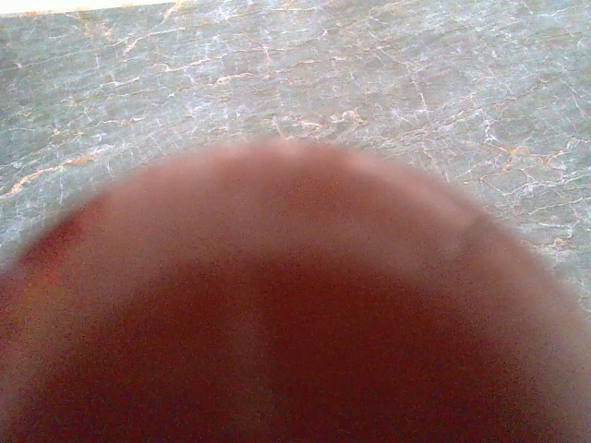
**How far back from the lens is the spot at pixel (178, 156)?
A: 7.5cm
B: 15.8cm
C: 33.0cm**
C

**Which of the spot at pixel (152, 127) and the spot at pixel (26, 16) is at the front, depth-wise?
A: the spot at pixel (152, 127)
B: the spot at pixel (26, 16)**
A

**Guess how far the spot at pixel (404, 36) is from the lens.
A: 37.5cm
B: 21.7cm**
A

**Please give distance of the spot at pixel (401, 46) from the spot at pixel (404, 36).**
1.7cm

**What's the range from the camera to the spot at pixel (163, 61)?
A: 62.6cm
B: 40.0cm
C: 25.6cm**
B

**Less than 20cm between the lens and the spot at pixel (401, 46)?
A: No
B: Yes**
A

